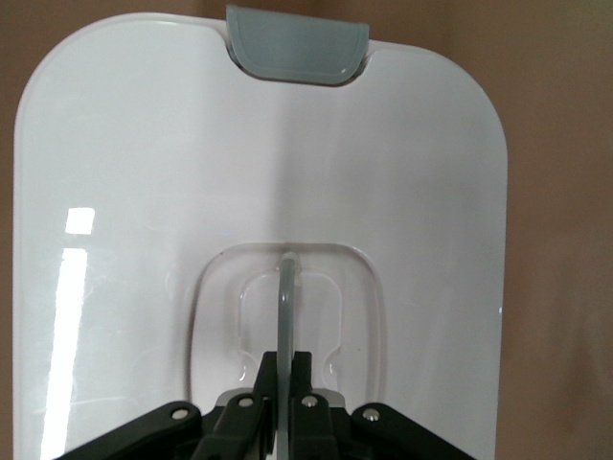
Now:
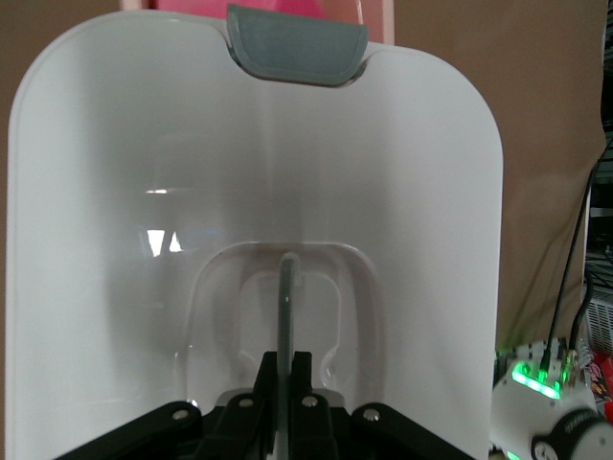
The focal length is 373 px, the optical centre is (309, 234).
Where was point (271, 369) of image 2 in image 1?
on the gripper
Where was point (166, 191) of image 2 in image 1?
moved
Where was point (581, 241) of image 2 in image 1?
out of view
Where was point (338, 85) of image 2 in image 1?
moved
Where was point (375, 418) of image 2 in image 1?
on the gripper
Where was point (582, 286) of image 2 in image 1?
out of view
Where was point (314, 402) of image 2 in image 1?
on the gripper
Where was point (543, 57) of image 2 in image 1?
out of view
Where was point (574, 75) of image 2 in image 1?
out of view
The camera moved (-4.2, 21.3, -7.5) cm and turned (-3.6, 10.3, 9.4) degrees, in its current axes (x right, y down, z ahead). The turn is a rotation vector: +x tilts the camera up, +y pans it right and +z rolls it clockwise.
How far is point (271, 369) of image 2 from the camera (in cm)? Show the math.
Match in image 1: it moves with the camera, so can't triangulate
Depth ≈ 14.4 cm
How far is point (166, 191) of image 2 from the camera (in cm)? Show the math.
Match in image 1: it moved, so can't triangulate
Depth ≈ 17.0 cm
